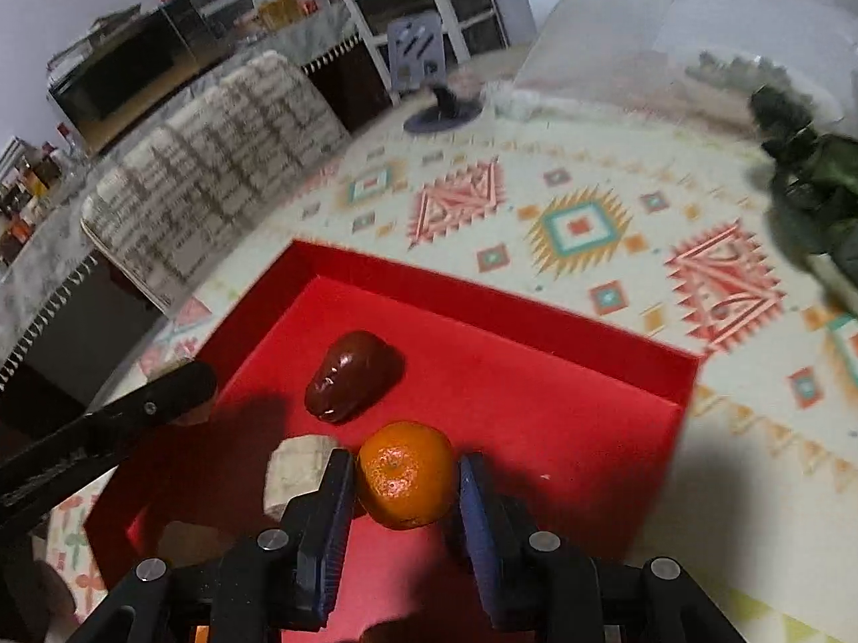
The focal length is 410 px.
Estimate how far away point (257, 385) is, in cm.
23.3
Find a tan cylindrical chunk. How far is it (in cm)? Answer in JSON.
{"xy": [299, 475], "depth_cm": 15.1}
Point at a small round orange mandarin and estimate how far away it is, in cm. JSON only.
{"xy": [405, 475], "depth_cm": 11.4}
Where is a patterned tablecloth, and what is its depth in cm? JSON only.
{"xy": [582, 222], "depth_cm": 21.8}
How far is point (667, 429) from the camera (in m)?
0.137
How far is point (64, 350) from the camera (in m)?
1.172
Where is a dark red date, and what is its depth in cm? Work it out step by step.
Pixel: (352, 377)
Endpoints: (315, 417), (386, 341)
Apparent span = √((386 - 315)² + (417 - 341)²) = 104 px
Actual span ≈ 4.8 cm
Distance from the camera = focal length × actual span / apparent span = 410 × 4.8 / 104 = 18.9 cm
